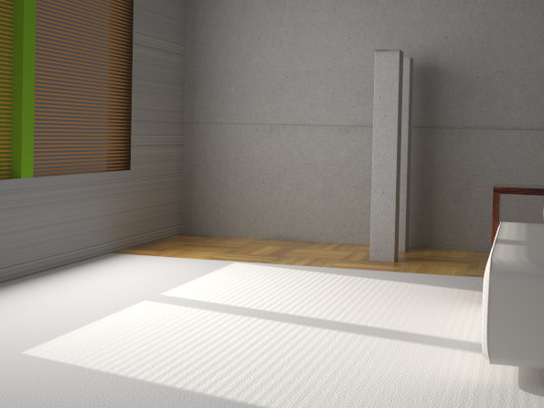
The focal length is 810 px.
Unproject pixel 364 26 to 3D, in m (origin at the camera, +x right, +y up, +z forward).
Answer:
(0.85, 1.62, 7.30)

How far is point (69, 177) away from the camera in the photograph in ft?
19.7

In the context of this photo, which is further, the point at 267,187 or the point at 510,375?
the point at 267,187

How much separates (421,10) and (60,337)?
4.58 m

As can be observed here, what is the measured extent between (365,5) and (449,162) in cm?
163

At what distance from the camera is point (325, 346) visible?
12.7ft

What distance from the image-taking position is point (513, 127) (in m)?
6.97

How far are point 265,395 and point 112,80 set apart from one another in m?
4.46

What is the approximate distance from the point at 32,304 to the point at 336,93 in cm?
369

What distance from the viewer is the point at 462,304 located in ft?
16.0

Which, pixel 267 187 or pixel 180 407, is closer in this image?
pixel 180 407

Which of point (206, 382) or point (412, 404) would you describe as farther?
point (206, 382)

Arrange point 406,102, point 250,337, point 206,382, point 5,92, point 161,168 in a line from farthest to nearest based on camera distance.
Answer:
point 161,168
point 406,102
point 5,92
point 250,337
point 206,382

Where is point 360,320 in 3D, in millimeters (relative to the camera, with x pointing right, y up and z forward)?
(482, -629, 4406)

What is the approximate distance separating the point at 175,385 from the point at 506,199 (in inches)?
179

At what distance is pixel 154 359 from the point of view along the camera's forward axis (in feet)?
11.9

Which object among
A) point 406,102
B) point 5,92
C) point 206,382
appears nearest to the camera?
point 206,382

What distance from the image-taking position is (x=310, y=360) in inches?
143

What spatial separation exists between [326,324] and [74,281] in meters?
1.95

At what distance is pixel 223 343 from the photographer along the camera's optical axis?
3907 millimetres

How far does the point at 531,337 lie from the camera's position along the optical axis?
3204 millimetres

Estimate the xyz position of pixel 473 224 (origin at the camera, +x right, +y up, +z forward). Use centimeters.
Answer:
(179, -18, 714)

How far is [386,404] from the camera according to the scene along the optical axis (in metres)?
3.05
